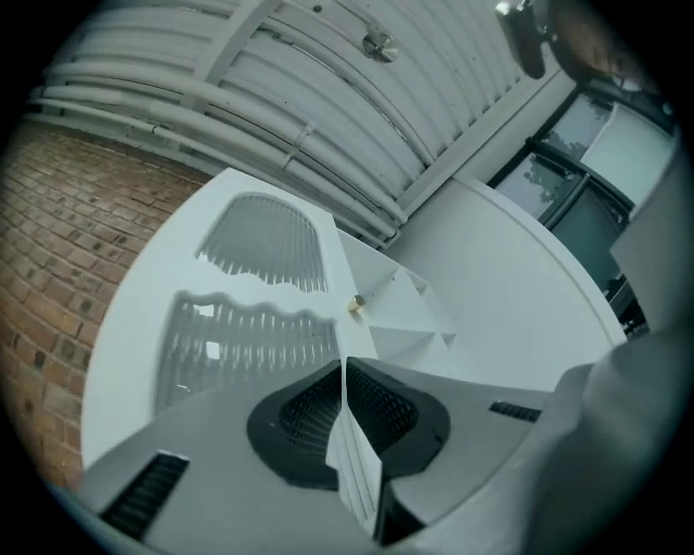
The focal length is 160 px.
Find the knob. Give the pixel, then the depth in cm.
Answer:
[356, 307], 24 cm
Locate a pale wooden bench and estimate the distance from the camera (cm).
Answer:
No pale wooden bench in view, so I can't say.
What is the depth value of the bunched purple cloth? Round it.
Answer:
I can't tell, because I don't see any bunched purple cloth.
